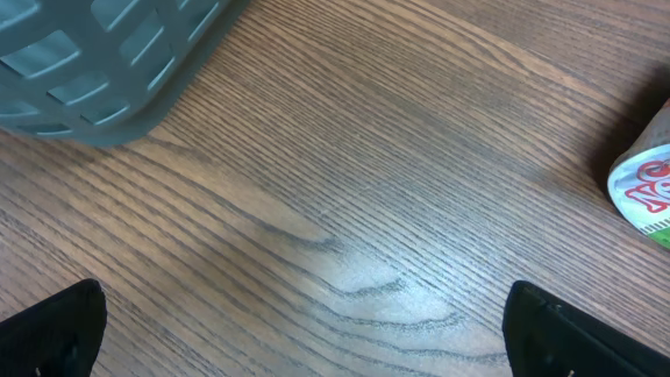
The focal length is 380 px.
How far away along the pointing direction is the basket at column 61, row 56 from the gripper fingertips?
Around 2.3 inches.

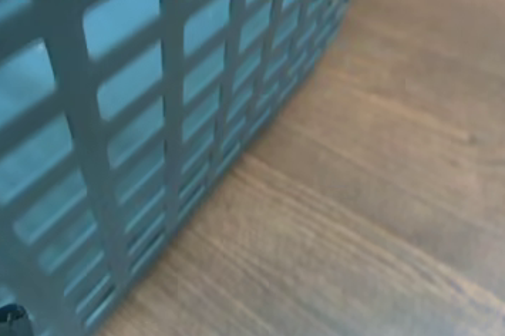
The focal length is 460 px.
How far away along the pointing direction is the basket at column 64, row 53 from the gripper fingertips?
Around 1.3 inches.

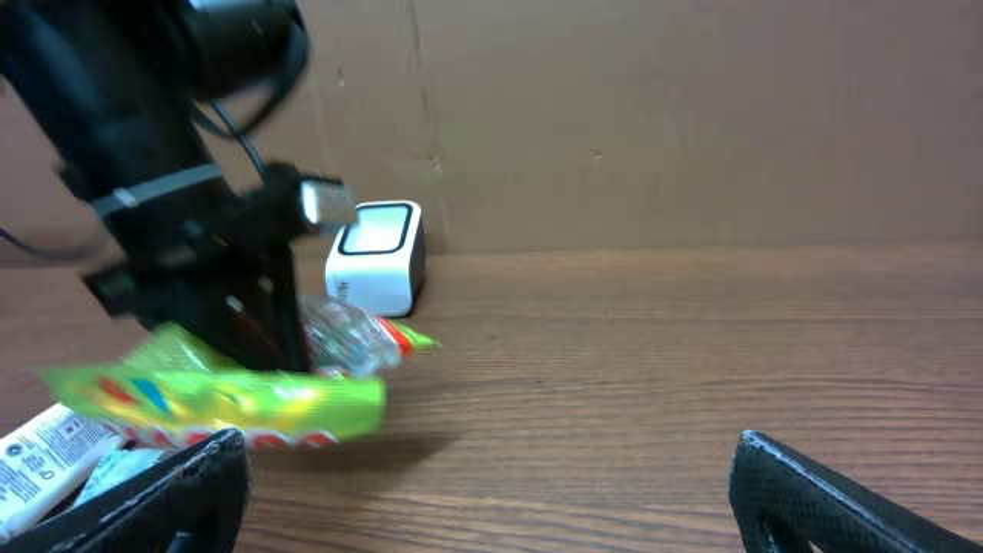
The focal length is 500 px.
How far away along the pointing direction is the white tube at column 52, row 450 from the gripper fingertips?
Around 6.9 inches.

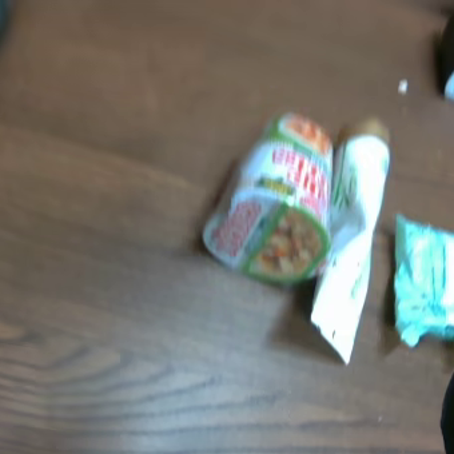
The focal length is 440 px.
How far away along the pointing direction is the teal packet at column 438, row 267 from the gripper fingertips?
Around 9.5 inches.

